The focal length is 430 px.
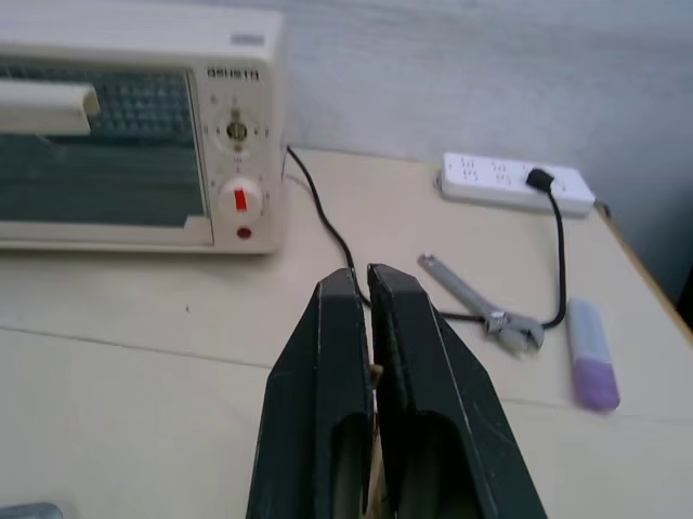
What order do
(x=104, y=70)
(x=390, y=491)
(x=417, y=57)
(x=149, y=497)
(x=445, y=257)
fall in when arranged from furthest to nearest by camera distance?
1. (x=417, y=57)
2. (x=445, y=257)
3. (x=104, y=70)
4. (x=149, y=497)
5. (x=390, y=491)

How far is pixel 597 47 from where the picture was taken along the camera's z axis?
53.5 cm

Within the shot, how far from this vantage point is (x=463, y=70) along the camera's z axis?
0.564 meters

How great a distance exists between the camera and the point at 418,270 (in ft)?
1.433

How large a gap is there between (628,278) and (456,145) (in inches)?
11.31

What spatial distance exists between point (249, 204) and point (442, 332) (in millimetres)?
305

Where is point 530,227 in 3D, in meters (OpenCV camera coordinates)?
(0.234, -0.043, 0.524)

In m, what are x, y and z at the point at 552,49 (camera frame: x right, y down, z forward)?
(0.273, -0.276, 0.541)

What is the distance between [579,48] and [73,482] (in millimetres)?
682

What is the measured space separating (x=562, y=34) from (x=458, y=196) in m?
0.244

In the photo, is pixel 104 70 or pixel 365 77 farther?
pixel 365 77

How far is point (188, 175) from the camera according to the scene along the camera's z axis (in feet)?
1.187

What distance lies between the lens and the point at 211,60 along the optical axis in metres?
0.300

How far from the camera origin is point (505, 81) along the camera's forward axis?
0.567m

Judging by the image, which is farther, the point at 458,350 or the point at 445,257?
the point at 445,257

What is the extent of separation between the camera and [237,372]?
0.329 metres

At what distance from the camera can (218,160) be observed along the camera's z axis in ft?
1.121
